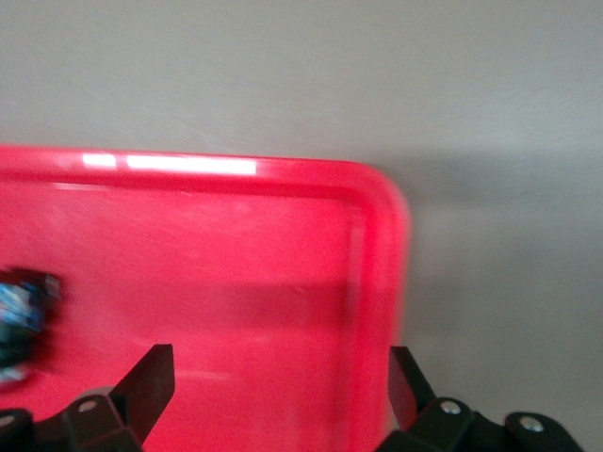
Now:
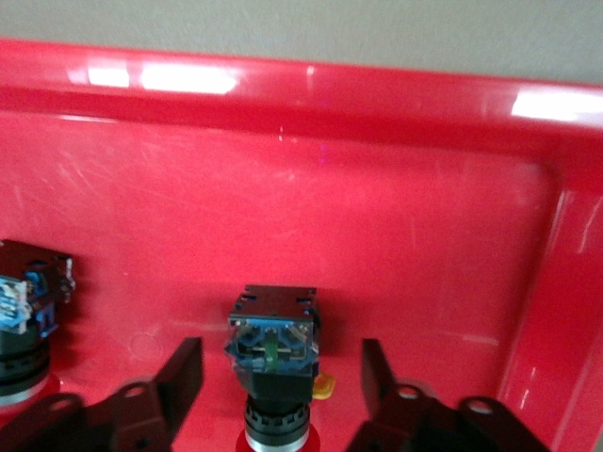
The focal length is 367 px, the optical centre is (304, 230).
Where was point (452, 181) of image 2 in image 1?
[294, 215]
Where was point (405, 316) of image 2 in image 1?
[278, 307]
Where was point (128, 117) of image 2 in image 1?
[94, 183]
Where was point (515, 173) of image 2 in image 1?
[331, 209]
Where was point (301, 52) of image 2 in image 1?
[197, 143]
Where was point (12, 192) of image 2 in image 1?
[16, 233]
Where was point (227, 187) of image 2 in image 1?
[156, 225]
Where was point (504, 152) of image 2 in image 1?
[321, 197]
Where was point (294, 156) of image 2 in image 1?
[197, 204]
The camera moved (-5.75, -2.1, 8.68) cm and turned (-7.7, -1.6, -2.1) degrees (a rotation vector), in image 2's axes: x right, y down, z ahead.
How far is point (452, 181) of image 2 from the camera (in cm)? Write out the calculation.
In image 1: (294, 215)
Lens distortion: small
Corrected for the turn = (294, 215) rotated by (7.7, 1.6, 2.1) degrees = (306, 165)
Disparity in x = 306 - 452 = -146 px
Pixels from centre = 306 - 304 = 2 px
Depth = (focal length × move right - pixels from centre × move ahead) / disparity = (367 × (-5.75) - 2 × 8.68) / (-146) = (-2110.25 - 17.36) / (-146) = -2127.61 / (-146) = 14.6 cm
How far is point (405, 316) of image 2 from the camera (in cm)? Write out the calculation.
In image 1: (278, 307)
Lens distortion: small
Corrected for the turn = (278, 307) rotated by (7.7, 1.6, 2.1) degrees = (287, 256)
Disparity in x = 287 - 405 = -118 px
Pixels from centre = 287 - 304 = -17 px
Depth = (focal length × move right - pixels from centre × move ahead) / disparity = (367 × (-5.75) - (-17) × 8.68) / (-118) = (-2110.25 - (-147.56)) / (-118) = -1962.69 / (-118) = 16.6 cm
